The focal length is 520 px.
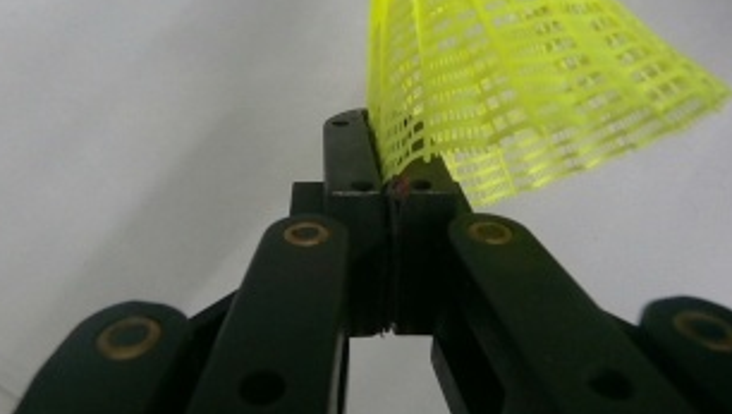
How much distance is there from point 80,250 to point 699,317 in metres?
0.15

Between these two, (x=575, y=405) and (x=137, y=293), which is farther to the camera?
(x=137, y=293)

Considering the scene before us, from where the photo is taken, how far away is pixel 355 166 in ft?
0.32

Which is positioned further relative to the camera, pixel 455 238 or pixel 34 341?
pixel 34 341

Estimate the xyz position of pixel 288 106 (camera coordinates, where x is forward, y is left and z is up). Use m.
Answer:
(0.167, 0.025, 0.033)

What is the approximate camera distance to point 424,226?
0.289 feet

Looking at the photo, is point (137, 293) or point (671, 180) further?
point (671, 180)

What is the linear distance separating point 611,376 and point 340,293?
3.2 cm

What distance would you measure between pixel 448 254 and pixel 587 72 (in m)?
0.04

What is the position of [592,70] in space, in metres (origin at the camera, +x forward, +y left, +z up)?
(0.084, -0.036, 0.022)

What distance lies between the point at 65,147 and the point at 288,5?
8.3 centimetres

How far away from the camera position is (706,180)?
0.643 ft

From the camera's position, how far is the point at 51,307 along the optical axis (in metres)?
0.15

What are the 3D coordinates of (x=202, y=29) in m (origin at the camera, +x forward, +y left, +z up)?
(0.161, 0.052, 0.057)

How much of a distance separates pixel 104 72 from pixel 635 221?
0.612 feet

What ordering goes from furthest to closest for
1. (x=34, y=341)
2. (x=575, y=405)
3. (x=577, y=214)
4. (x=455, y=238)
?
(x=577, y=214)
(x=34, y=341)
(x=455, y=238)
(x=575, y=405)

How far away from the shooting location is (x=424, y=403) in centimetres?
17.4

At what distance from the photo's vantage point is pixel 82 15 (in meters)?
0.15

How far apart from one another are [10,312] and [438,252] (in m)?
0.14

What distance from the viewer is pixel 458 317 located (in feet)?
0.27

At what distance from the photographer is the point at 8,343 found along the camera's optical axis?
149mm

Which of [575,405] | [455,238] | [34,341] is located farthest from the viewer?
[34,341]

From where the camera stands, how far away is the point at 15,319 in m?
0.15
